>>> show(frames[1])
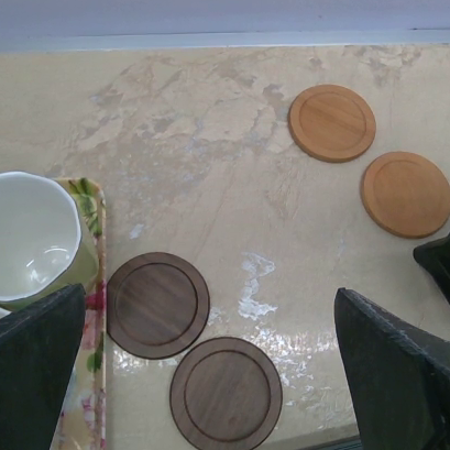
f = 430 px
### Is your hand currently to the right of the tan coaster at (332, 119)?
No

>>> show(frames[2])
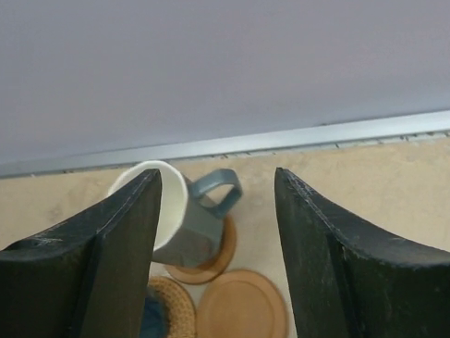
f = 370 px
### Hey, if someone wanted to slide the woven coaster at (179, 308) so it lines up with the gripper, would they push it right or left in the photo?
Right

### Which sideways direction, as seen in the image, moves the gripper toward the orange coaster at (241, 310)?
Right

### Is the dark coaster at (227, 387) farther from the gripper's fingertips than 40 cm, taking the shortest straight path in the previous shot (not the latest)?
No

